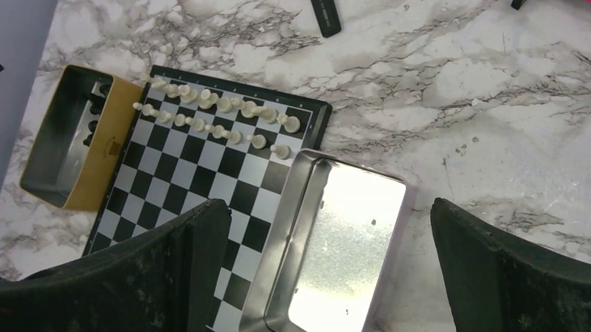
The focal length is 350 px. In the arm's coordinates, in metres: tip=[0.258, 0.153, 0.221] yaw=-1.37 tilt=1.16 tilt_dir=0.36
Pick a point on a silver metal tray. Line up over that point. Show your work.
Silver metal tray: pixel (335, 232)
Spot straight below the gripper: (412, 232)
Gap right in the image ≈ -0.077 m
Gap up in the image ≈ 0.001 m
Image right, in the arm's axes = (cos(yaw), sin(yaw)) = (cos(-1.37), sin(-1.37)) = (0.199, -0.980)
Image up, in the arm's axes = (-sin(yaw), cos(yaw)) = (0.980, 0.199)
Move = gap right × image right + gap up × image up = -0.077 × (0.199, -0.980) + 0.001 × (0.980, 0.199) = (-0.014, 0.076) m
Goal = tip + move = (0.258, 0.153) + (-0.014, 0.076) = (0.244, 0.229) m
Distance to move = √((-0.014)² + 0.076²) = 0.077 m
Already lined up (within 0.02 m)? 0.077 ≥ 0.02, so no
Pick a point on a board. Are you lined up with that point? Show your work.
Board: pixel (183, 167)
Spot straight below the gripper: (412, 232)
Gap right in the image ≈ -0.269 m
Gap up in the image ≈ 0.083 m
Image right, in the arm's axes = (cos(yaw), sin(yaw)) = (cos(-1.37), sin(-1.37)) = (0.199, -0.980)
Image up, in the arm's axes = (-sin(yaw), cos(yaw)) = (0.980, 0.199)
Move = gap right × image right + gap up × image up = -0.269 × (0.199, -0.980) + 0.083 × (0.980, 0.199) = (0.028, 0.280) m
Goal = tip + move = (0.258, 0.153) + (0.028, 0.280) = (0.286, 0.433) m
Distance to move = √(0.028² + 0.280²) = 0.281 m
Lined up (within 0.02 m)? 0.281 ≥ 0.02, so no
